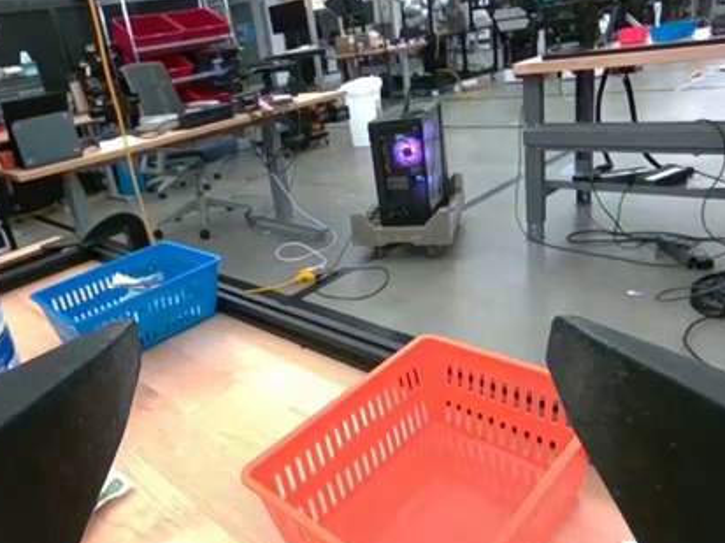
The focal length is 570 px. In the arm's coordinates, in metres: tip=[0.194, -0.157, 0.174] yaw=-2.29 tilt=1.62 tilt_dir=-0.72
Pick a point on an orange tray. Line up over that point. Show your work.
Orange tray: at (415, 440)
Spot straight below the gripper: below the picture
Offset right in the picture ≈ 0.035 m
Offset up in the picture ≈ 0.190 m
Picture right, in the arm's axes = (cos(yaw), sin(yaw)) = (cos(-2.29), sin(-2.29)) = (-0.659, -0.752)
Picture up, in the arm's axes = (-sin(yaw), cos(yaw)) = (0.752, -0.659)
Move = offset right * picture right + offset up * picture up = 0.035 * (-0.659, -0.752) + 0.190 * (0.752, -0.659) = (0.120, -0.152) m
Goal = tip + move = (0.194, -0.157) + (0.120, -0.152) = (0.314, -0.309) m
Distance to move = sqrt(0.120^2 + (-0.152)^2) = 0.194 m
Lined up before moving (within 0.02 m)? 0.194 >= 0.02, so no
